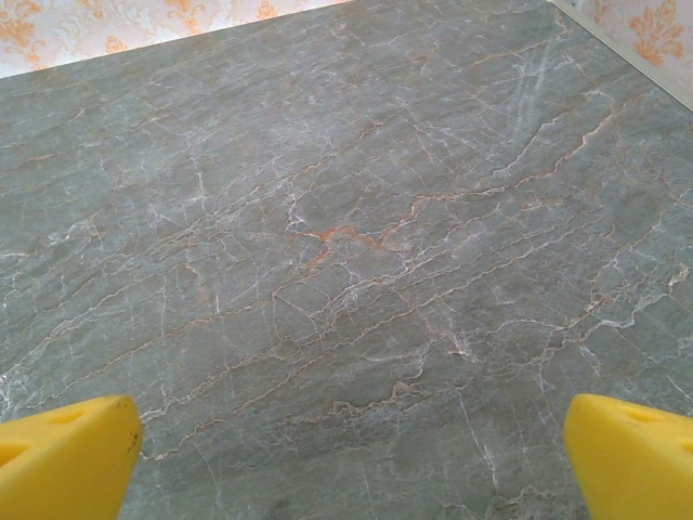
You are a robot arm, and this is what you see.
The z-distance from the camera to the surface at [239, 342] is one hundred seventy-six millimetres.
The surface at [136, 90] sits three hundred seventeen millimetres from the camera.
The surface at [515, 438] is at a depth of one hundred forty-two millimetres.
The surface at [136, 90] and the surface at [143, 340] sit about two hundred twenty-three millimetres from each other.
Along the camera's viewing axis, the surface at [620, 256] is one hundred eighty millimetres out.
Looking through the camera, the surface at [665, 50] is about three hundred twenty-nine millimetres away.
